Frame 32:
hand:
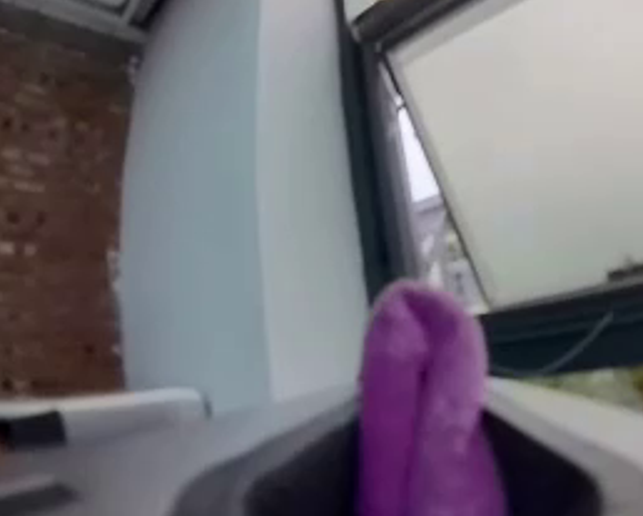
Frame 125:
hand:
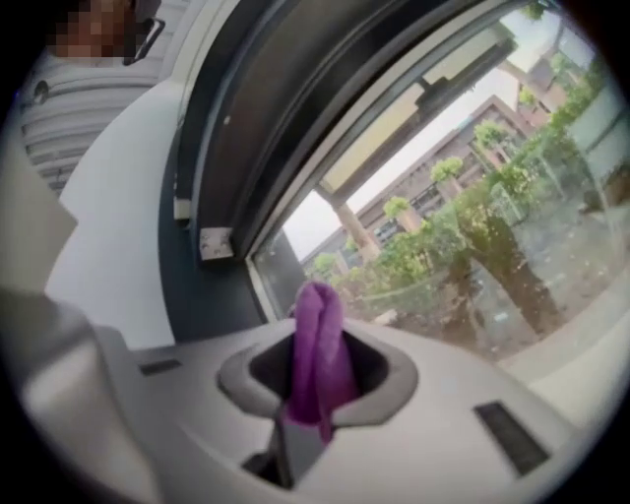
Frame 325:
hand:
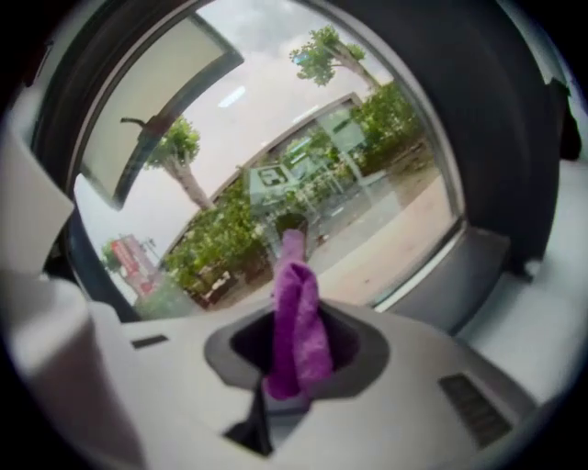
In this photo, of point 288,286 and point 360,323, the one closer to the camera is point 360,323.
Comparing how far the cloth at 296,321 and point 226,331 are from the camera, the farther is the cloth at 296,321.
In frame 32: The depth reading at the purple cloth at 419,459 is 8.4 cm.
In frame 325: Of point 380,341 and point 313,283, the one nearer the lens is point 380,341.
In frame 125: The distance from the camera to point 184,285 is 13.7 cm.
